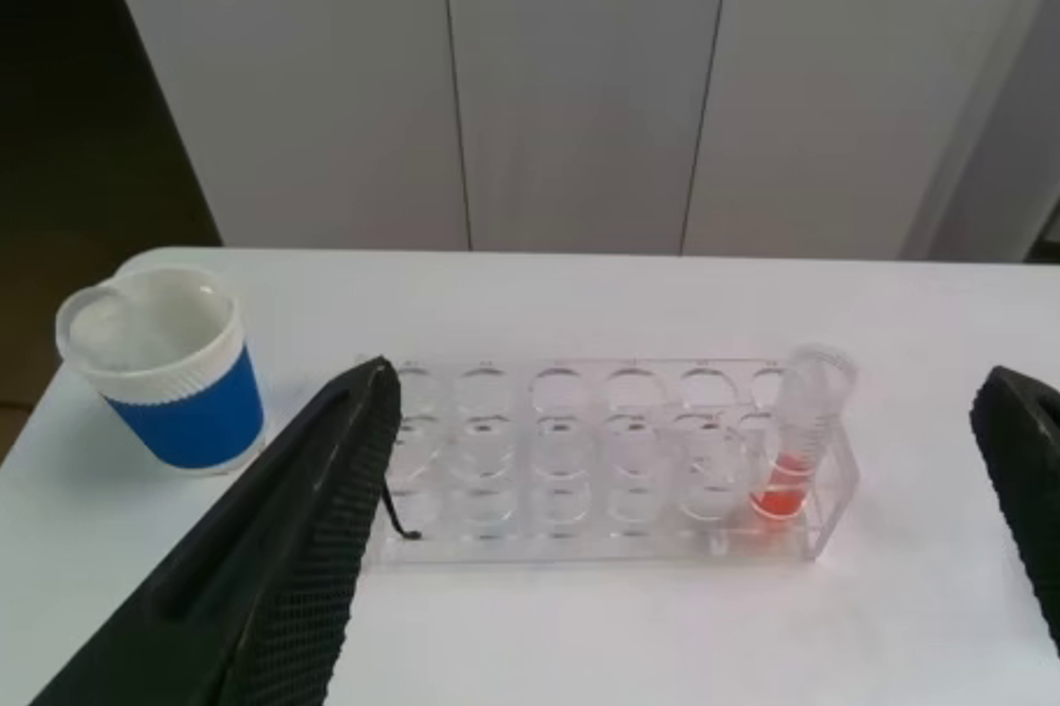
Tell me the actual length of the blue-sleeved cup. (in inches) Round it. About 4 in.
